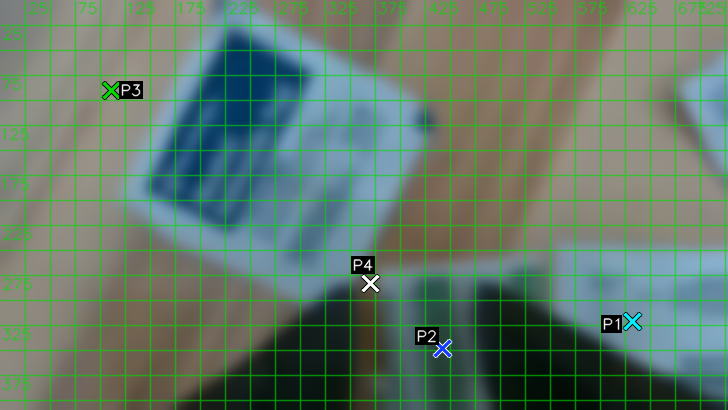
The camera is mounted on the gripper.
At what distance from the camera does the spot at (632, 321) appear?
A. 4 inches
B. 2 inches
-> A
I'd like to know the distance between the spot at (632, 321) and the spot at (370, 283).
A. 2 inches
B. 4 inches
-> A
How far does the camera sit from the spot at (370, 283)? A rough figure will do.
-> 4 inches
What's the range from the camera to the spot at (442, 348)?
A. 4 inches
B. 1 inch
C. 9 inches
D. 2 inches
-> A
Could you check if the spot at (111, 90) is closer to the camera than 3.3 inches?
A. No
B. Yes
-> A
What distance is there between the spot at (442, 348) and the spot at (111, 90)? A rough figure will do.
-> 3 inches
